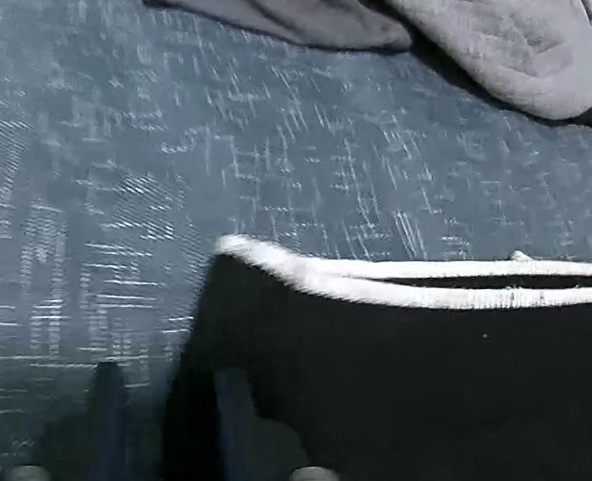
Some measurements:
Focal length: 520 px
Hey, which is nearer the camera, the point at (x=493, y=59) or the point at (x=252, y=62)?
the point at (x=252, y=62)
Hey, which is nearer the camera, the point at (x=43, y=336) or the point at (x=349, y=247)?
the point at (x=43, y=336)
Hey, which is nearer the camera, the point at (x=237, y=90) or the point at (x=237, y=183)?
the point at (x=237, y=183)
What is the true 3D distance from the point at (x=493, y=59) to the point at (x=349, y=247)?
~183 millimeters
